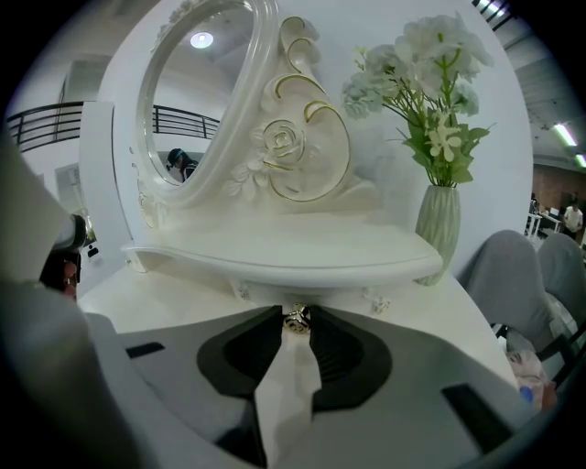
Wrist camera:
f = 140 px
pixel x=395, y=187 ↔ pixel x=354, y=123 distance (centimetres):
9.6
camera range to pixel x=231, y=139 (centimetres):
17.4
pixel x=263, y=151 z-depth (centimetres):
17.6
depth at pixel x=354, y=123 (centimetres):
13.5
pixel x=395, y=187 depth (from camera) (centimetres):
15.2
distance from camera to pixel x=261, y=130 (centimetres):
16.5
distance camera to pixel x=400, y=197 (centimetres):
15.3
